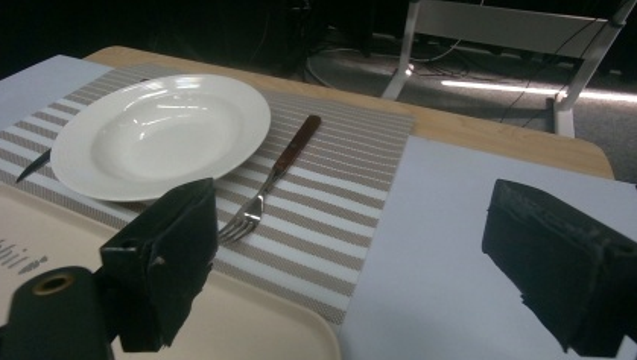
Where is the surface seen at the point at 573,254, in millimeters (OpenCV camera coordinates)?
(51, 15, 66)

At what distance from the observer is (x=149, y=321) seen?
0.209 feet

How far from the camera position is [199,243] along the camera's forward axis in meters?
0.079

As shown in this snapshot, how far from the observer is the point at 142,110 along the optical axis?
15.20 inches

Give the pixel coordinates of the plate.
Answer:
(158, 134)

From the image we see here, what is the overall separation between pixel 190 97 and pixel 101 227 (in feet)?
0.622

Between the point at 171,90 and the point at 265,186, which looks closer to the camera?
the point at 265,186

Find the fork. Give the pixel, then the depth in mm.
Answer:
(271,178), 328 mm

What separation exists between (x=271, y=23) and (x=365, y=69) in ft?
1.932

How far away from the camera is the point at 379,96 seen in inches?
64.13

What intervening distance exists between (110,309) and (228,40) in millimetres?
1639

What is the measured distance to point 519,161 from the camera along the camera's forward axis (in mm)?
349

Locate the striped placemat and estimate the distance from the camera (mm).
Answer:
[338, 225], 291 mm

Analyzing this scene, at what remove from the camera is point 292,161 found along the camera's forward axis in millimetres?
344

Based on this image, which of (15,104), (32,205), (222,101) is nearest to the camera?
(32,205)

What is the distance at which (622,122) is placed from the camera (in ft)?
4.762

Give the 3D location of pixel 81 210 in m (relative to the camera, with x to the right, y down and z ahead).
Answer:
(-0.220, 0.028, 0.304)

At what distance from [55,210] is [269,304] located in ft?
0.710

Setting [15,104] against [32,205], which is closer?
[32,205]

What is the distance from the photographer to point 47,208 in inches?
11.58
